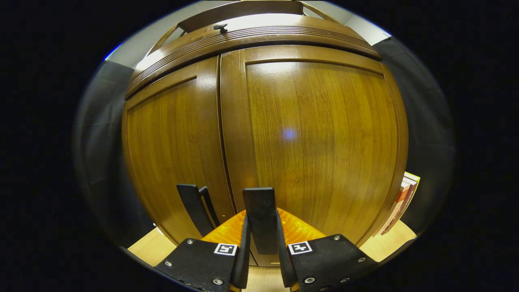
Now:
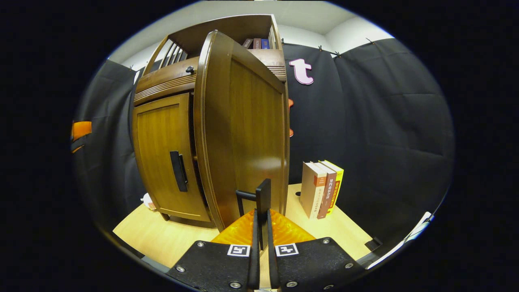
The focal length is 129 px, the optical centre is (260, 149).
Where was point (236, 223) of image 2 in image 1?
on the gripper
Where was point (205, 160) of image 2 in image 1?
moved
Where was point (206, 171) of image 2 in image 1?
moved
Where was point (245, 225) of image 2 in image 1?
on the gripper
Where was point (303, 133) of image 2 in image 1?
hidden
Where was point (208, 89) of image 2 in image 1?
moved
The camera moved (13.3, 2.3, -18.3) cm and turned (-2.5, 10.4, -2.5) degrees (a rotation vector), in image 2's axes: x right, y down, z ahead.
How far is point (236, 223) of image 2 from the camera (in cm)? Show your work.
In image 1: it moves with the camera, so can't triangulate
Estimated depth ≈ 10.5 cm
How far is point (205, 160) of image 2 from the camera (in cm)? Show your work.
In image 1: it moved, so can't triangulate
Estimated depth ≈ 12.1 cm
